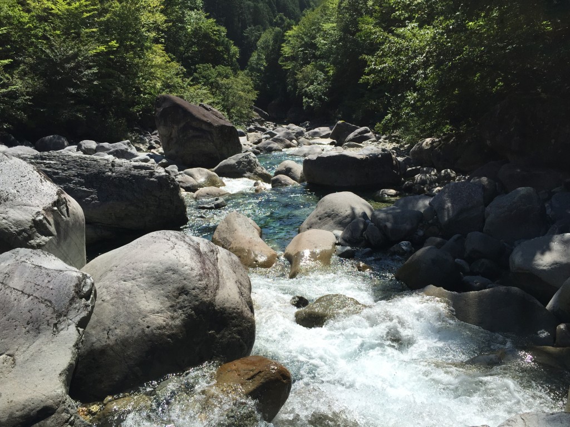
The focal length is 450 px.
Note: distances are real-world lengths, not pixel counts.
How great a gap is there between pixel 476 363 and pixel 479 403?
740 millimetres

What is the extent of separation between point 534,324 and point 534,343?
286 mm

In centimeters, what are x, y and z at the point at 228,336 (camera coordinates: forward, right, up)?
(488, -61, -132)

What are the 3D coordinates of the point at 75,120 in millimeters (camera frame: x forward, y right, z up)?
(18172, -8352, 3703)

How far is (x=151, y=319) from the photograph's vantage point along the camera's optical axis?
4.51 metres

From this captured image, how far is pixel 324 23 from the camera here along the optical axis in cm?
3519

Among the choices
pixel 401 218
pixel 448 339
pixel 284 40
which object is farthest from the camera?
pixel 284 40

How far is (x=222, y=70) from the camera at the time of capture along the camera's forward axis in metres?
31.9

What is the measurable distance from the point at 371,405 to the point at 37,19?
68.1 ft

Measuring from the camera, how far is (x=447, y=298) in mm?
6289

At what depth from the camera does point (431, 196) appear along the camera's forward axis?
9.83m

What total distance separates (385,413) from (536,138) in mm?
8215

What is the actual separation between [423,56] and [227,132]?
7.85 m

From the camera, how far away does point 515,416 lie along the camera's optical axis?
11.6ft

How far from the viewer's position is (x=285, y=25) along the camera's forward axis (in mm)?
47594

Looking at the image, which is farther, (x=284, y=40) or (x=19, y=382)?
(x=284, y=40)

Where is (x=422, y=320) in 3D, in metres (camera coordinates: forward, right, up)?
(5.91, 1.79, -1.39)

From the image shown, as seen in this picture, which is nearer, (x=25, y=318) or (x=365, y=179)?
(x=25, y=318)

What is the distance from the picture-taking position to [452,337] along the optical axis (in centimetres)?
556

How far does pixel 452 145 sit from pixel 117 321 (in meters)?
10.9

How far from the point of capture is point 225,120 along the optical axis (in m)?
17.3

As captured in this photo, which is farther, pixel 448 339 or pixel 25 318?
pixel 448 339

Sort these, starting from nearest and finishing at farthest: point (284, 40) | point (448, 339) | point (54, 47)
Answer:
point (448, 339) < point (54, 47) < point (284, 40)
